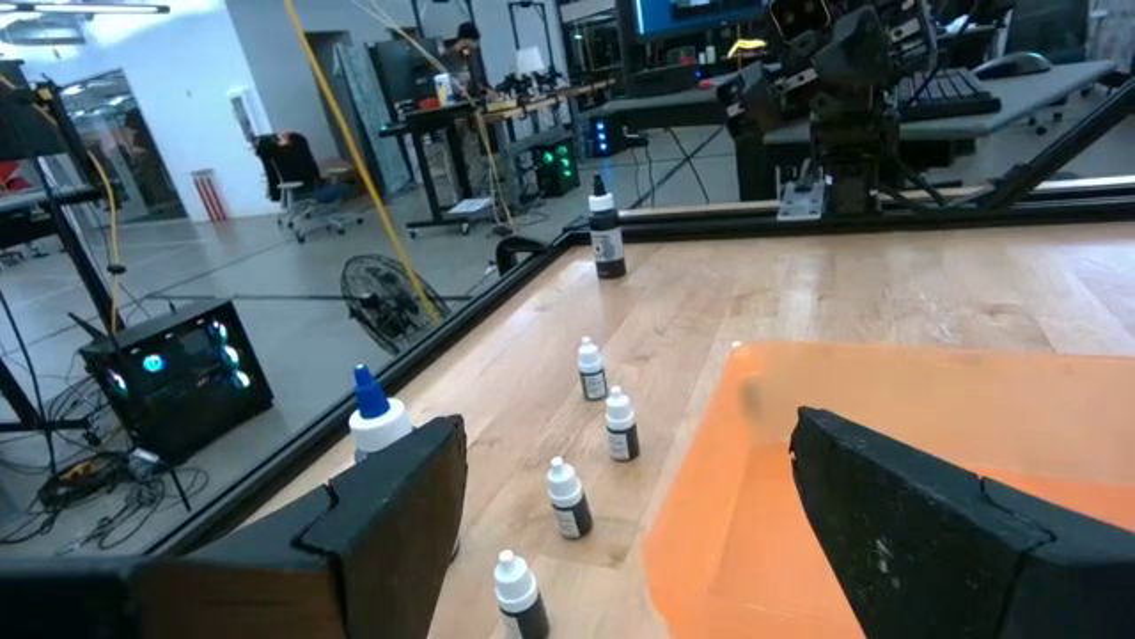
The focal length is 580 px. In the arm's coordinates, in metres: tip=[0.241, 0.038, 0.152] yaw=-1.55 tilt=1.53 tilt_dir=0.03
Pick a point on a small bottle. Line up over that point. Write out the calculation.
Small bottle: at (621, 409)
Going straight down, the gripper lands: below the image
Offset right in the image ≈ 0.001 m
Offset up in the image ≈ 0.215 m
Image right, in the arm's axes = (cos(yaw), sin(yaw)) = (cos(-1.55), sin(-1.55)) = (0.021, -1.000)
Image up, in the arm's axes = (-sin(yaw), cos(yaw)) = (1.000, 0.021)
Move = offset right × image right + offset up × image up = 0.001 × (0.021, -1.000) + 0.215 × (1.000, 0.021) = (0.215, 0.004) m
New position = tip + move = (0.241, 0.038) + (0.215, 0.004) = (0.456, 0.042) m
Distance to move = √(0.215² + 0.004²) = 0.215 m
Lined up already (within 0.02 m)? 0.215 ≥ 0.02, so no
